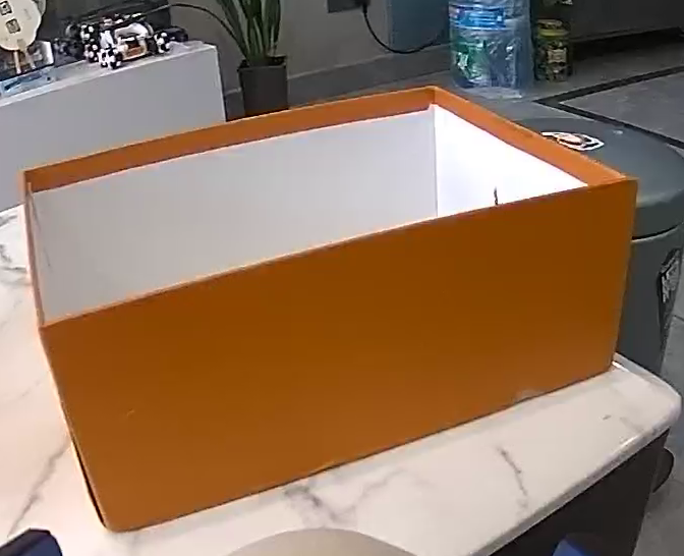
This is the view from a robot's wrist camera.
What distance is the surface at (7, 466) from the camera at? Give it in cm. 37.2 centimetres, roughly.
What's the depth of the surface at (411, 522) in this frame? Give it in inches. Around 12.9 inches.
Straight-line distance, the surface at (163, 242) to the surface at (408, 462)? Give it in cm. Somewhere around 22.6 centimetres.
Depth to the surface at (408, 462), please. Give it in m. Somewhere near 0.363 metres.
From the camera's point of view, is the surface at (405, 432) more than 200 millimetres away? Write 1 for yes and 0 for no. 1
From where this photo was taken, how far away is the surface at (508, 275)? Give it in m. About 0.353 metres from the camera.
